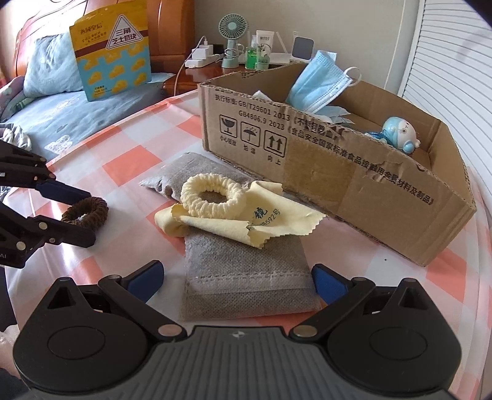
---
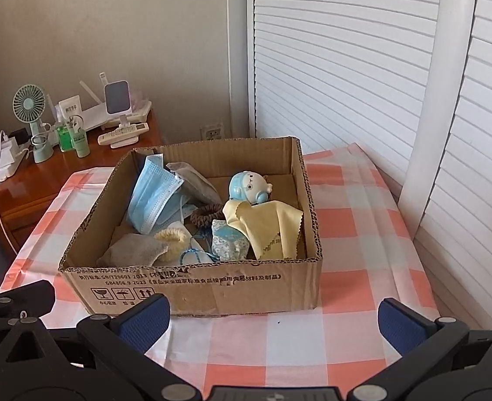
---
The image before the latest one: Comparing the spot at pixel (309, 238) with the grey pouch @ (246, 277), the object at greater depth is the spot at pixel (309, 238).
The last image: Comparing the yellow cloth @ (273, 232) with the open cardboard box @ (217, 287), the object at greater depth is the yellow cloth.
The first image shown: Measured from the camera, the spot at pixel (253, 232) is 132 millimetres away.
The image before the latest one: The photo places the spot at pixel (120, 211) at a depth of 187 millimetres.
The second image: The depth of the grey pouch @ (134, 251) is 333 millimetres.
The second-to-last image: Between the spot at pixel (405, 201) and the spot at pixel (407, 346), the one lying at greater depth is the spot at pixel (405, 201).
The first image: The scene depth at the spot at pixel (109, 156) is 244 millimetres.
